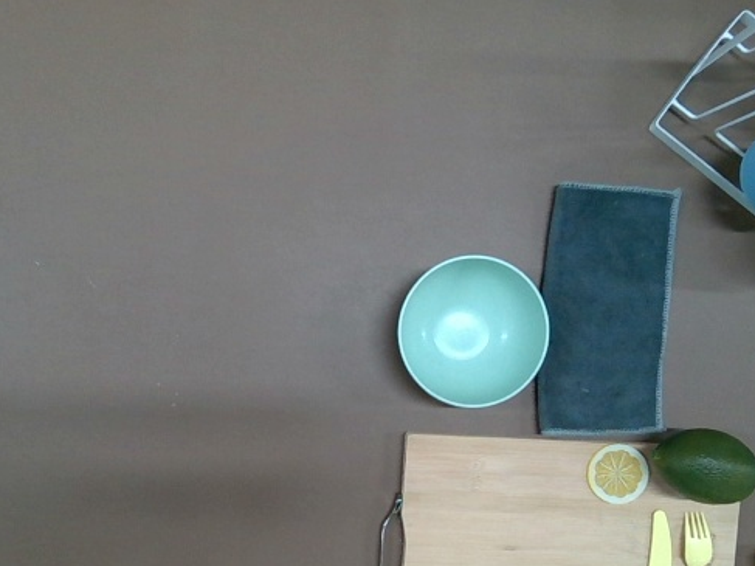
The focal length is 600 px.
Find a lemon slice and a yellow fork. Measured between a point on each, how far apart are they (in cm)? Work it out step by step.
Lemon slice: at (619, 467), depth ≈ 57.1 cm
Yellow fork: at (698, 549), depth ≈ 57.3 cm
Offset across the image ≈ 11.2 cm
Depth offset = 57.3 - 57.1 = 0.2 cm
Total distance = √(offset across the image² + depth offset²) = √(11.2² + 0.2²) = 11.2 cm
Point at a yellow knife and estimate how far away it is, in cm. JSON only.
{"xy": [661, 552], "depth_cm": 57.7}
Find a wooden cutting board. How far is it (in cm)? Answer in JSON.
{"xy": [498, 509], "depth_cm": 57.5}
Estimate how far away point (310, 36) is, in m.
0.562
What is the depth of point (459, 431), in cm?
58.2
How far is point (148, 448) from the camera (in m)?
0.580
